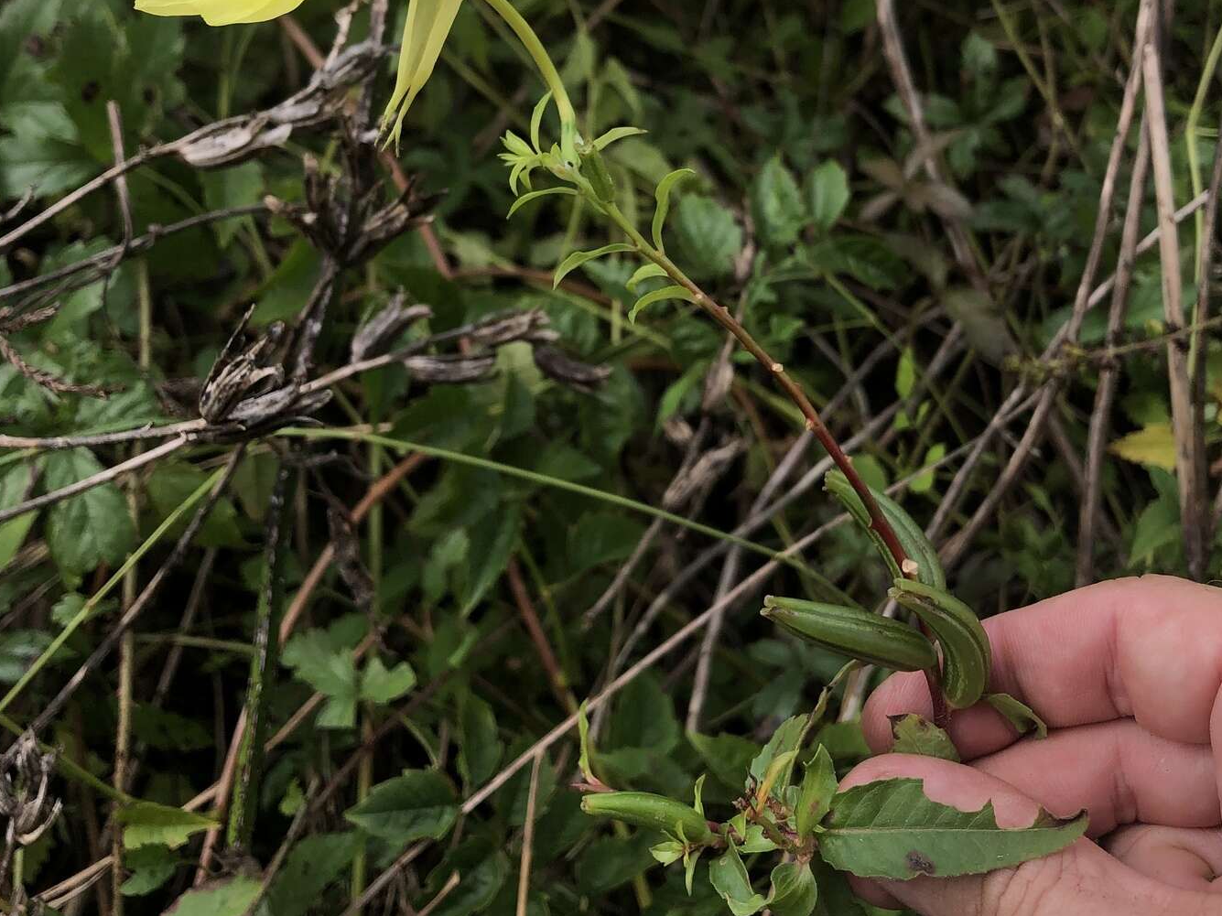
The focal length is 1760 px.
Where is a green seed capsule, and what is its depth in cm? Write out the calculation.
Position in the image: (851, 631)
Edge pixels: (765, 606), (934, 658)
Apparent span = √((934 − 765)² + (658 − 606)²) = 177 px
Physical span ≈ 2.6 cm
Depth = focal length × physical span / apparent span = 1760 × 2.6 / 177 = 25.9 cm
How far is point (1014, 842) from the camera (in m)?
0.242
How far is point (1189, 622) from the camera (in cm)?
27.9
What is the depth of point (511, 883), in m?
0.323
